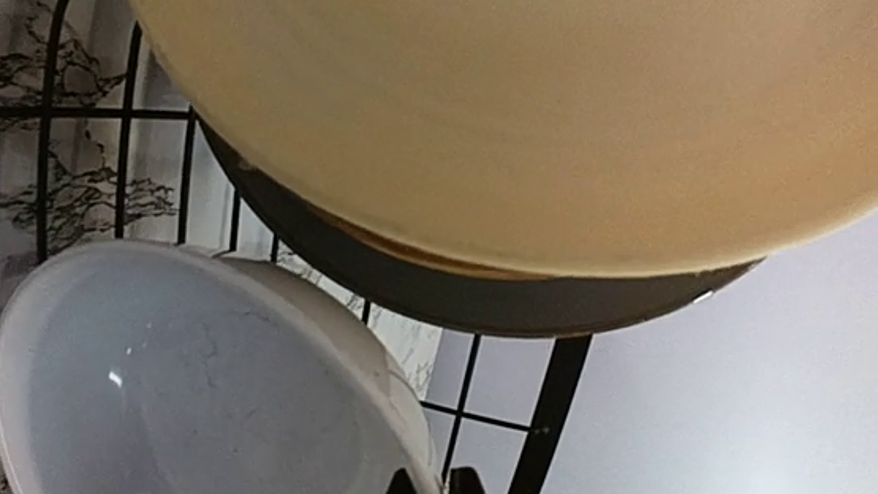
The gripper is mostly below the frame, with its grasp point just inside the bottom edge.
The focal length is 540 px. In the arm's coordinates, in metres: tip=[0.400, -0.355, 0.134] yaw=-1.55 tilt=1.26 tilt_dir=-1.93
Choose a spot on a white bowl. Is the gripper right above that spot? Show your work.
White bowl: at (204, 421)
Going straight down, the gripper lands at: (100, 347)
Error right in the picture ~ 0.001 m
Error up in the picture ~ -0.026 m
Picture right, in the arm's axes = (cos(yaw), sin(yaw)) = (cos(-1.55), sin(-1.55)) = (0.021, -1.000)
Picture up, in the arm's axes = (-sin(yaw), cos(yaw)) = (1.000, 0.021)
Move = error right * picture right + error up * picture up = 0.001 * (0.021, -1.000) + (-0.026) * (1.000, 0.021) = (-0.026, -0.002) m
Target = tip + move = (0.400, -0.355) + (-0.026, -0.002) = (0.374, -0.357) m
Length of the move = sqrt((-0.026)**2 + (-0.002)**2) = 0.026 m
Lined up (within 0.02 m)? 0.026 >= 0.02, so no
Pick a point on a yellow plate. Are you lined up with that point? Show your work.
Yellow plate: at (544, 46)
Going straight down, the gripper lands at: (100, 347)
Error right in the picture ~ 0.064 m
Error up in the picture ~ 0.058 m
Picture right, in the arm's axes = (cos(yaw), sin(yaw)) = (cos(-1.55), sin(-1.55)) = (0.021, -1.000)
Picture up, in the arm's axes = (-sin(yaw), cos(yaw)) = (1.000, 0.021)
Move = error right * picture right + error up * picture up = 0.064 * (0.021, -1.000) + 0.058 * (1.000, 0.021) = (0.059, -0.063) m
Target = tip + move = (0.400, -0.355) + (0.059, -0.063) = (0.459, -0.418) m
Length of the move = sqrt(0.059**2 + (-0.063)**2) = 0.086 m
Lined up (within 0.02 m)? 0.086 >= 0.02, so no
